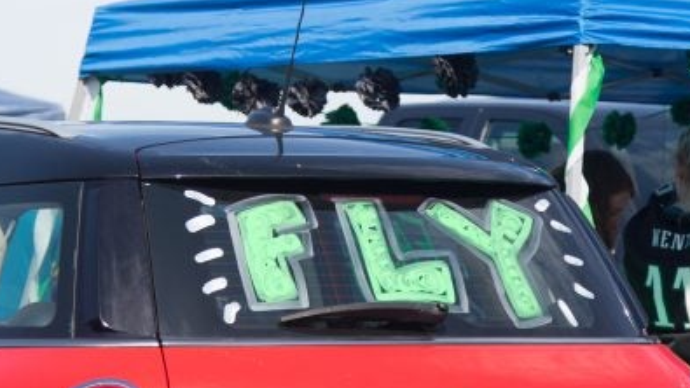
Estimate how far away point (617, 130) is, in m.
11.461
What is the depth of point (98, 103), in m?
10.930
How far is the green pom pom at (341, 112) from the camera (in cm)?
1175.0
